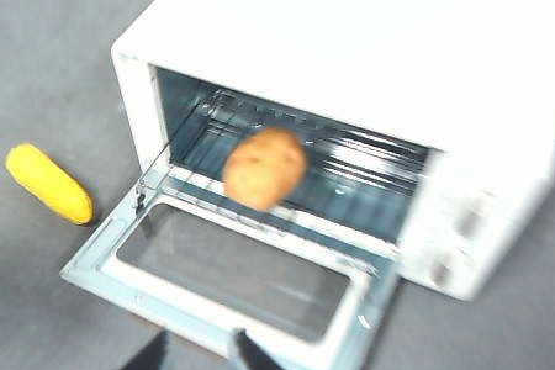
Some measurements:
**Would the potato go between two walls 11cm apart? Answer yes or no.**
yes

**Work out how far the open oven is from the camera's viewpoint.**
45cm

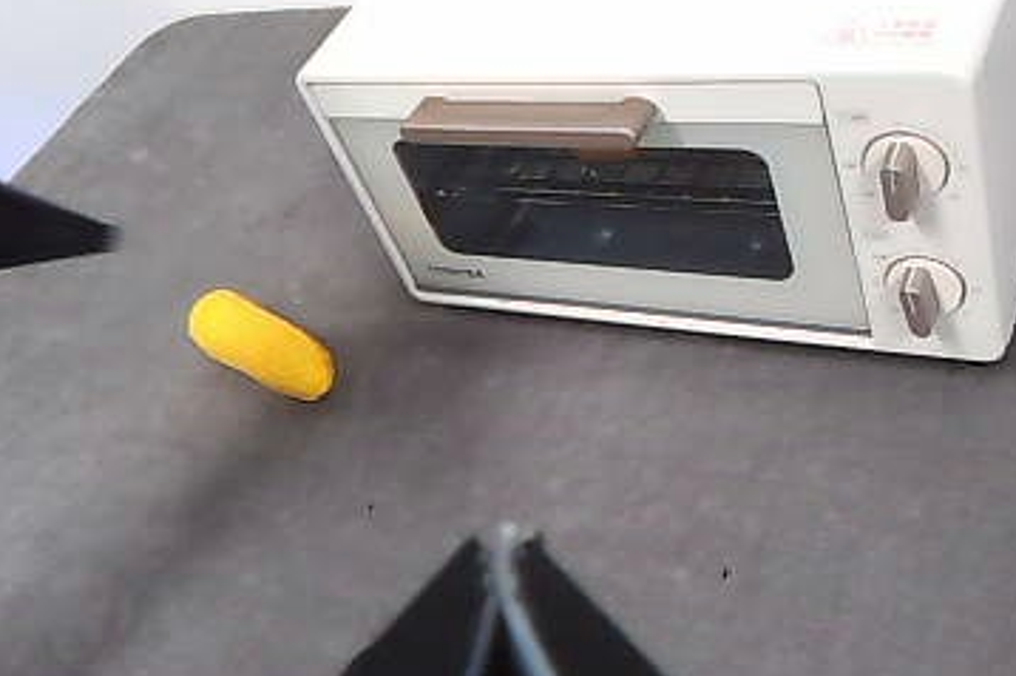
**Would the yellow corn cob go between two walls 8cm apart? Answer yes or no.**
yes

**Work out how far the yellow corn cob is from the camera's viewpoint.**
80cm

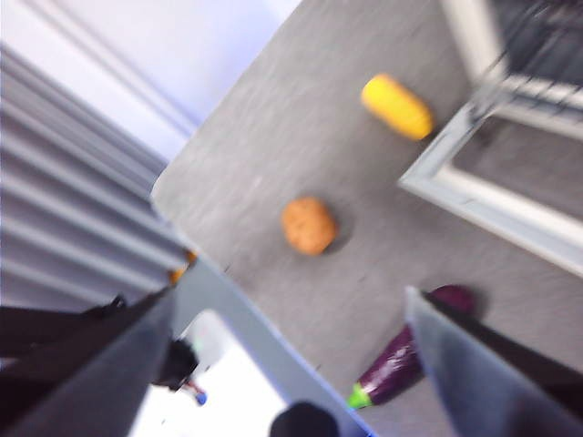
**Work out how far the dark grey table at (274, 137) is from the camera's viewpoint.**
71cm

